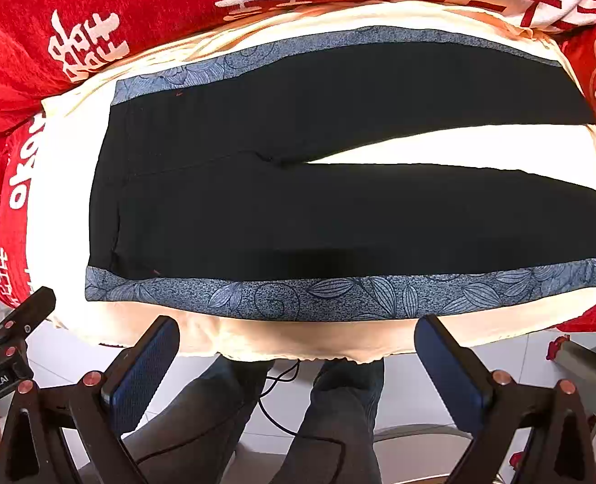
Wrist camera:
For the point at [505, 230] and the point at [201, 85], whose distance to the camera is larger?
point at [201, 85]

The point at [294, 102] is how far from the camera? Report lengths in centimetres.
30.8

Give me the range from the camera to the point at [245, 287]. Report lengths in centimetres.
30.1

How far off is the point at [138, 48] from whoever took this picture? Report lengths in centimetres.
32.7

